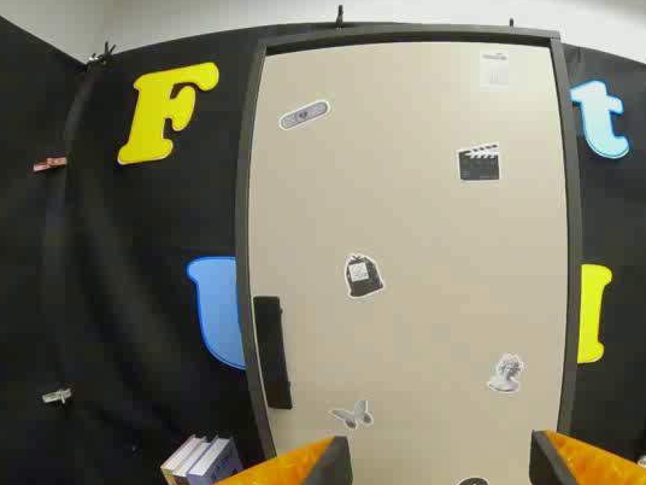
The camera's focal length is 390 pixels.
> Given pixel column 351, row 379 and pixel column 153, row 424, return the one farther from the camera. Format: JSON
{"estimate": "pixel column 153, row 424"}
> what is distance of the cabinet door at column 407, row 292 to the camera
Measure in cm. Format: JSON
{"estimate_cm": 38.9}
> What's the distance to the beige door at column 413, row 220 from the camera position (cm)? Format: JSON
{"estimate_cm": 39.1}
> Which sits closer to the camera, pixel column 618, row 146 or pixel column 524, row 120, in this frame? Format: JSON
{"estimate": "pixel column 524, row 120"}
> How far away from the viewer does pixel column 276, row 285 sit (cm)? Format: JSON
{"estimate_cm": 42.4}
